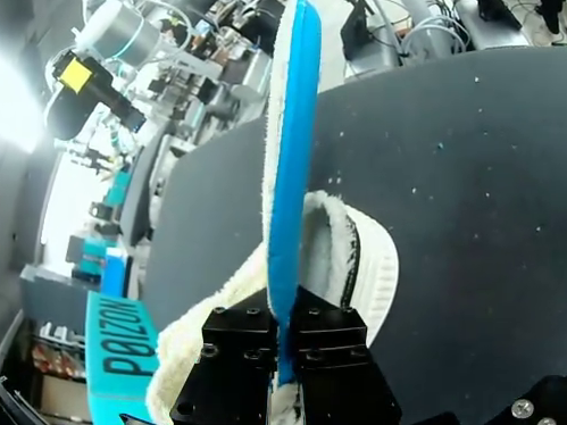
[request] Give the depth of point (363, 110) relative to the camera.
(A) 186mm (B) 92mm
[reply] A
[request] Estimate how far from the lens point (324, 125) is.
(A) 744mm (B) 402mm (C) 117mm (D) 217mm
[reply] D
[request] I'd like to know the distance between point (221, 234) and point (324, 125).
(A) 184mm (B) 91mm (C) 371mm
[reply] A
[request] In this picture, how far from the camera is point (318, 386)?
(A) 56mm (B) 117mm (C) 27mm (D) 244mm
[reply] A
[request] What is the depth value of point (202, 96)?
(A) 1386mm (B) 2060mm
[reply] B
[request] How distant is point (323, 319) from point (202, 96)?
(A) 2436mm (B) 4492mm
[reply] A
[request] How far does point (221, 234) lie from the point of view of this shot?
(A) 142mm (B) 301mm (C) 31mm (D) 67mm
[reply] B
